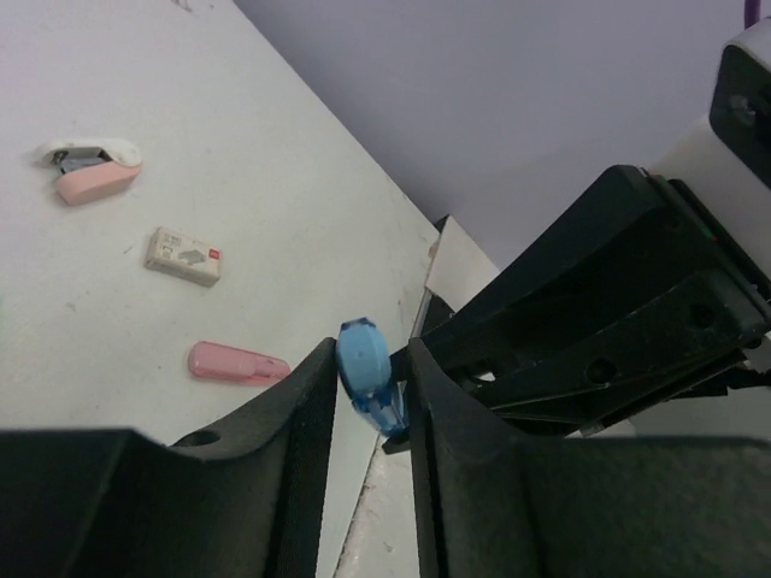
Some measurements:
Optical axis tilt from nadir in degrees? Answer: 55
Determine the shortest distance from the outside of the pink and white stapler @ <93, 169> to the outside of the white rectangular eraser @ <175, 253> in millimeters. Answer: 38
